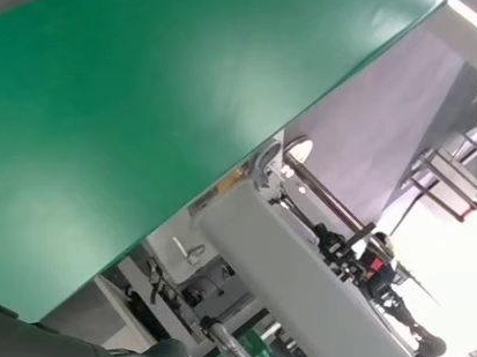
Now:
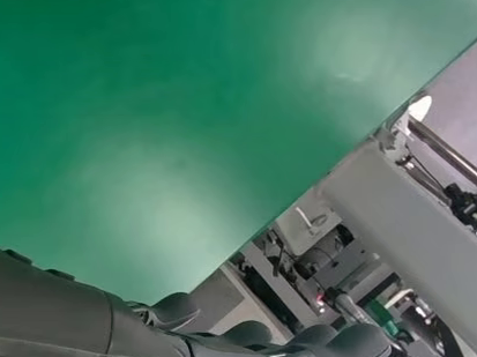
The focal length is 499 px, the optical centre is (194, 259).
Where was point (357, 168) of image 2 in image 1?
[233, 203]
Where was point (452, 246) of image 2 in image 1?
[315, 283]
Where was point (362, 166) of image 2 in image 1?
[237, 202]
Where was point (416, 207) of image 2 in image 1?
[284, 244]
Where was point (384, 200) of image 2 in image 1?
[255, 235]
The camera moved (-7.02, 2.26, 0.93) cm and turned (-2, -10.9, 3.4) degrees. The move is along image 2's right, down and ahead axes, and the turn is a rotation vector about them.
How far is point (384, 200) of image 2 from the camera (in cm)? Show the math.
Match in image 1: (255, 235)
Lens distortion: small
Without the rotation = (255, 235) rotated by (2, 10.9, -3.4) degrees = (353, 209)
Disparity in x = 353 − 384 = -31 px
Pixels from centre = 353 − 194 = 159 px
Depth = (focal length × move right − pixels from centre × move ahead) / disparity = (499 × (-7.02) − 159 × 0.93) / (-31) = (-3502.98 − 147.87) / (-31) = -3650.85 / (-31) = 117.8 cm
